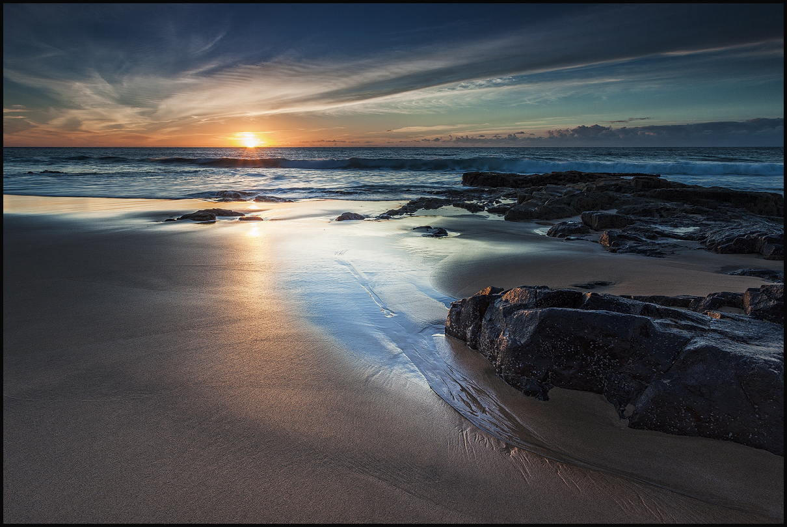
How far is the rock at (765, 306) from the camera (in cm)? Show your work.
Endpoints: (782, 283), (782, 324)
Real span ≈ 21.6 cm
Apparent span = 324 - 283 = 41 px
Focal length ≈ 390 px
Distance from the camera = focal length · real span / apparent span = 390 · 21.6 / 41 = 205.5 cm
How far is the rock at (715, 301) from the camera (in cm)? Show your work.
Endpoints: (688, 305), (743, 300)
Real span ≈ 33.8 cm
Apparent span = √((743 - 688)² + (305 - 300)²) = 55 px
Distance from the camera = focal length · real span / apparent span = 390 · 33.8 / 55 = 239.7 cm
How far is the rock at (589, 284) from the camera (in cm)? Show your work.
Endpoints: (574, 287), (610, 282)
Real span ≈ 33.5 cm
Apparent span = √((610 - 574)² + (287 - 282)²) = 36 px
Distance from the camera = focal length · real span / apparent span = 390 · 33.5 / 36 = 362.9 cm
